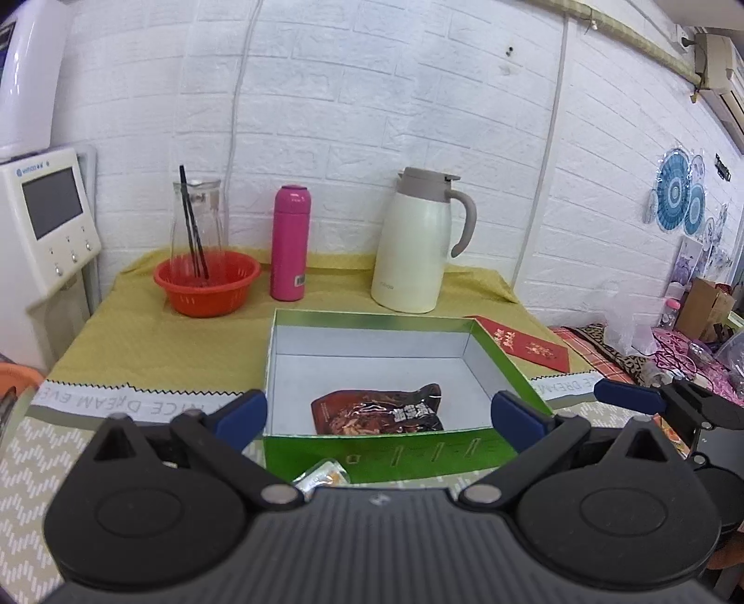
Sweeping the cream thermos jug farther from the red envelope: fingers go on which side of the cream thermos jug, left or right, in the camera view?
Options: left | right
Answer:
right
If this photo were cropped to just its right half, would most of the red envelope survive the crop?
Options: no | yes
Answer:
yes
